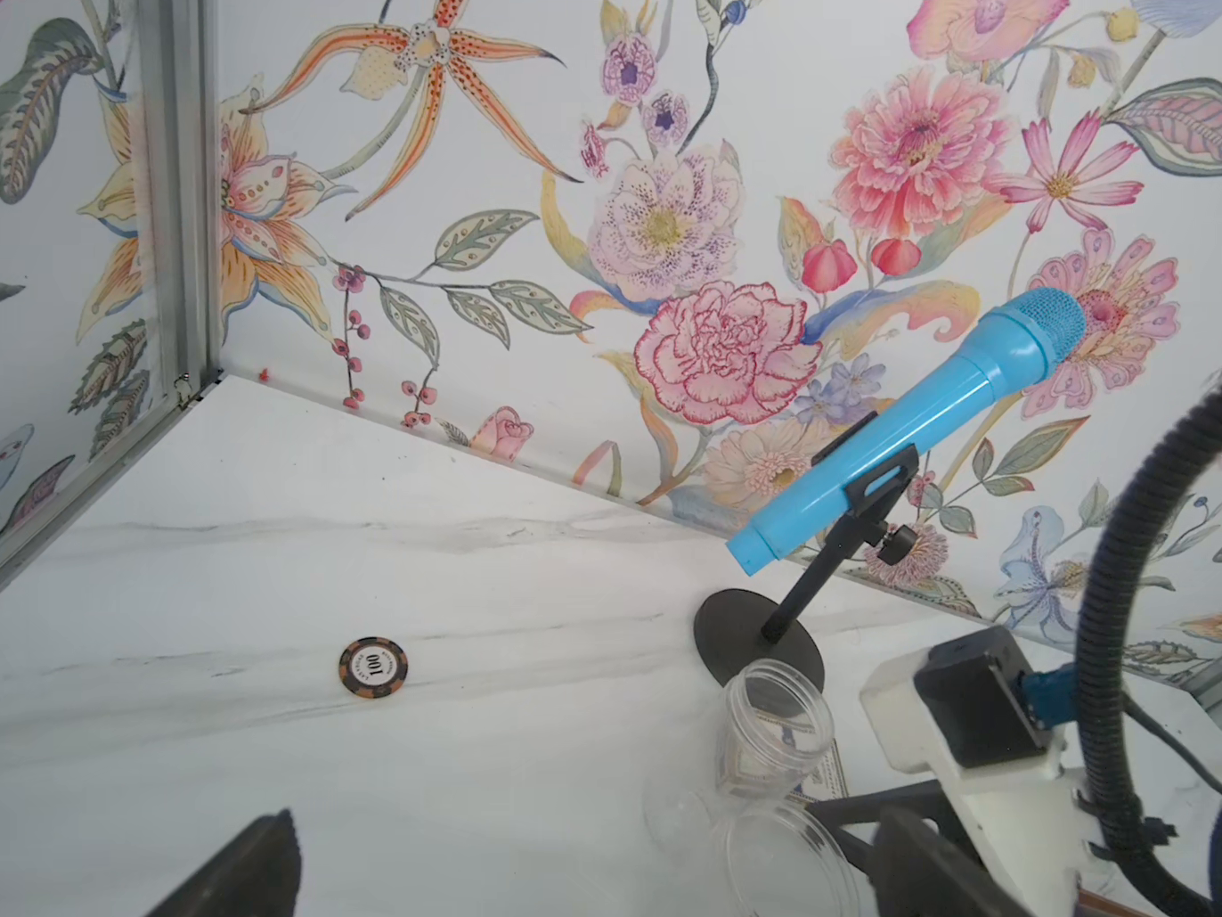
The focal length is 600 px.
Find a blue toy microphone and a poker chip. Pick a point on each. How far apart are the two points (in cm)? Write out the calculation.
Blue toy microphone: at (1025, 335), depth ≈ 33.6 cm
Poker chip: at (372, 662), depth ≈ 36.8 cm
Offset in the image plane ≈ 41.8 cm
Depth offset = 36.8 - 33.6 = 3.2 cm
Total distance = sqrt(offset in the image plane^2 + depth offset^2) = sqrt(41.8^2 + 3.2^2) = 41.9 cm
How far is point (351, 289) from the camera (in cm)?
51.2
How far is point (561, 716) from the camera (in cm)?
38.9
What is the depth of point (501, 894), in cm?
30.2
